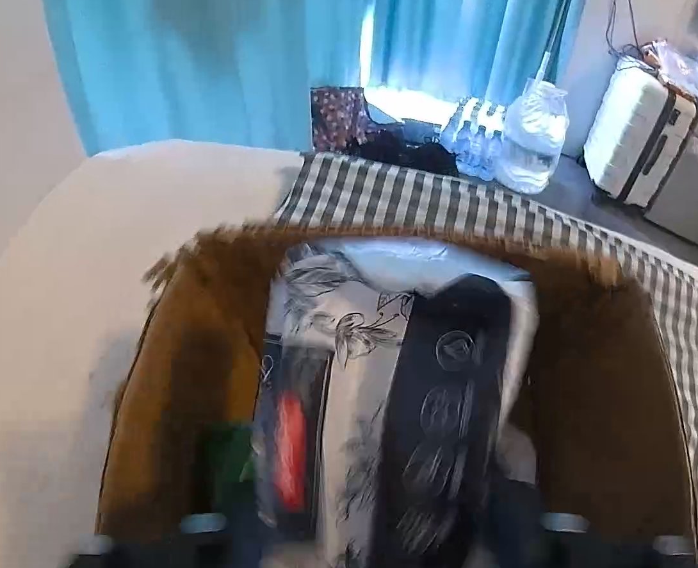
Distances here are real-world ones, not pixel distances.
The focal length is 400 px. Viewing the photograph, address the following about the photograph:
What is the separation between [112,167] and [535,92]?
51.51 inches

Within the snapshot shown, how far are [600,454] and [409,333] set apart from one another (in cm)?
15.6

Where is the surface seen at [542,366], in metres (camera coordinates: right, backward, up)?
(0.123, -0.226, -0.050)

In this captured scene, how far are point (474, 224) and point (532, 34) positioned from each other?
1629 millimetres

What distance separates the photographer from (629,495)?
0.130 meters

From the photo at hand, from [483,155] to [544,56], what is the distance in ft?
2.186

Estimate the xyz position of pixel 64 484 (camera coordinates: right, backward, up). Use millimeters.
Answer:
(-222, -214, -138)

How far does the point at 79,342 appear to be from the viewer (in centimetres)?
28.9

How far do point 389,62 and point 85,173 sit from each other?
1.647 meters

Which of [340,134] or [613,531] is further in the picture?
[340,134]

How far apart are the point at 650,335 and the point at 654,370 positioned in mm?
16

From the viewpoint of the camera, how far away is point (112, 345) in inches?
11.35

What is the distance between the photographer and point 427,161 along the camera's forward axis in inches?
53.98

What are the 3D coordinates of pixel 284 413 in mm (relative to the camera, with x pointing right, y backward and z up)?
(-15, -87, -29)

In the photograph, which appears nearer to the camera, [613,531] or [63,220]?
[613,531]

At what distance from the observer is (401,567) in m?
0.071

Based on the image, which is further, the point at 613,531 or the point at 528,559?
the point at 613,531

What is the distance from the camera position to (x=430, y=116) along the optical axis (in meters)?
1.620

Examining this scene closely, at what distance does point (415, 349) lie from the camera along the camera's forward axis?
88 millimetres

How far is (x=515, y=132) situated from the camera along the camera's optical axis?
125.0cm

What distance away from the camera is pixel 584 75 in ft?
4.440

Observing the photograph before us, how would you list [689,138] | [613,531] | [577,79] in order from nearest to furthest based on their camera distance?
[613,531] < [689,138] < [577,79]

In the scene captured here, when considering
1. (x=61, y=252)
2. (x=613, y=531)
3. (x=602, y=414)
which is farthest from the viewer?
(x=61, y=252)
